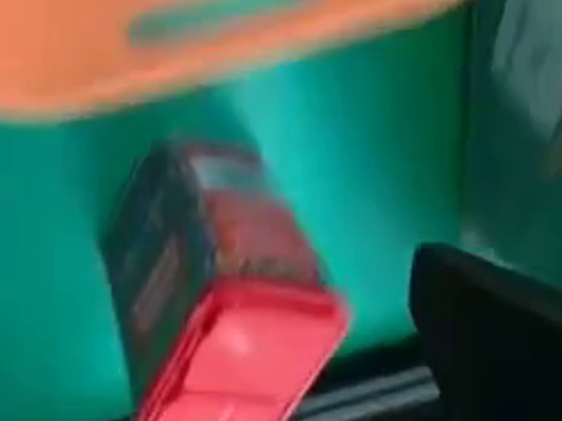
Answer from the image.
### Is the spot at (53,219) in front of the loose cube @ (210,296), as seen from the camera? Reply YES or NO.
NO

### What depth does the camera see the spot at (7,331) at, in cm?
Around 30.4 centimetres.

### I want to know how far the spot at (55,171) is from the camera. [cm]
26.2 centimetres from the camera.

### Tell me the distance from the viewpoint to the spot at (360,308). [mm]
The depth is 366 millimetres.

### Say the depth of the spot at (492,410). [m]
It's 0.094 metres away.

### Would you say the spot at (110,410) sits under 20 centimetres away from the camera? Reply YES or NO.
NO

